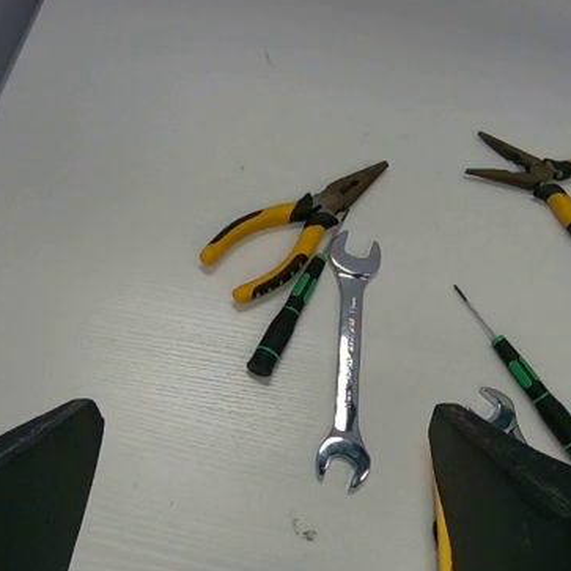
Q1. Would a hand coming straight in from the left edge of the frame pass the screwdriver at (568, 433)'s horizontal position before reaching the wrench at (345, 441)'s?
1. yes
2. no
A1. 2. no

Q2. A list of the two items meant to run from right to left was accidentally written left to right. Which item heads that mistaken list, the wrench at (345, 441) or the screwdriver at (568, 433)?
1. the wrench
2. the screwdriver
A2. 1. the wrench

